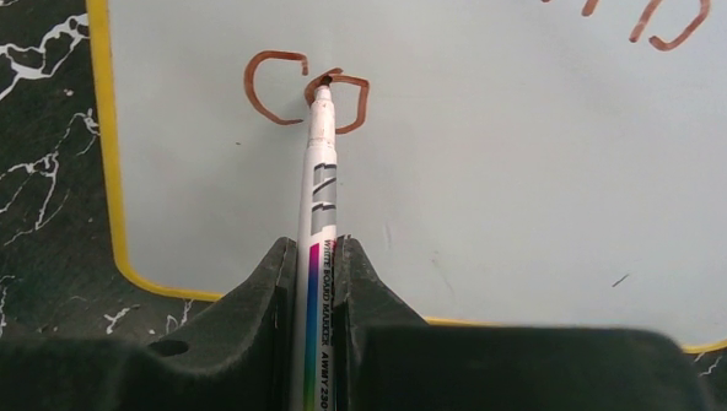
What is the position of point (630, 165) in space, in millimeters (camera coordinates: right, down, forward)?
(107, -16, 217)

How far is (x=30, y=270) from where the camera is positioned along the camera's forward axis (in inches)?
10.55

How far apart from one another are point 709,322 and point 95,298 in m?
0.34

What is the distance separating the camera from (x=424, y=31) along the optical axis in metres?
0.17

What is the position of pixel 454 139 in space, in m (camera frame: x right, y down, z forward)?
(0.035, -0.025, 0.204)

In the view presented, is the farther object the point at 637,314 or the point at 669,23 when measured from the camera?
the point at 637,314

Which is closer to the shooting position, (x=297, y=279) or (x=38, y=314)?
(x=297, y=279)

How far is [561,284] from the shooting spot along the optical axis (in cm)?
27.3

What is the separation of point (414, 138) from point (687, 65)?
0.318ft

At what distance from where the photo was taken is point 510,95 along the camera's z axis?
190 mm

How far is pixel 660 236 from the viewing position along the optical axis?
25.0cm

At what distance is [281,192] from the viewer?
21.9cm

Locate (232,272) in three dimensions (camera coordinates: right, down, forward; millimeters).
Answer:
(-63, 32, 255)

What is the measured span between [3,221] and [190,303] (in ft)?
0.34

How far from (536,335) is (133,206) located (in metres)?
0.21

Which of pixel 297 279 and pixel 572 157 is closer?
pixel 297 279

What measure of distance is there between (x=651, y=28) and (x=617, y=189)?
0.07m

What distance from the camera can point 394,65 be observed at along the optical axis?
179 mm

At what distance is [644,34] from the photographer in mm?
176

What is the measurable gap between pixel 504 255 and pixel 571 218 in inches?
1.39

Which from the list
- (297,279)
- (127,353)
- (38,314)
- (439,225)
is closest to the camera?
(127,353)

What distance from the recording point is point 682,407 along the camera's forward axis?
0.03m

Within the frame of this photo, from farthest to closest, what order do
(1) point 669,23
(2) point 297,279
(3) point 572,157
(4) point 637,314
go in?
(4) point 637,314 → (3) point 572,157 → (1) point 669,23 → (2) point 297,279
